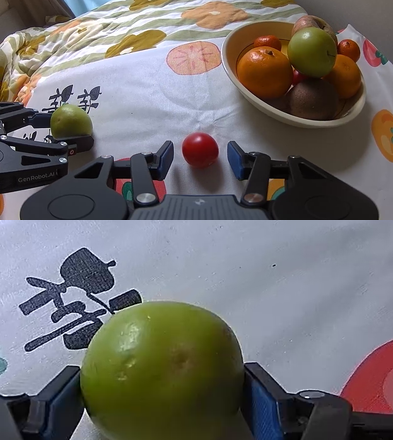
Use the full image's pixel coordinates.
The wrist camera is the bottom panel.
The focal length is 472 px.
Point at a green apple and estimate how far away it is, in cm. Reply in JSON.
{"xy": [163, 379], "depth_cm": 11.9}
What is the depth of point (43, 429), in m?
0.100
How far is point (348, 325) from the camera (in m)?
0.178
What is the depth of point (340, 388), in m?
0.162
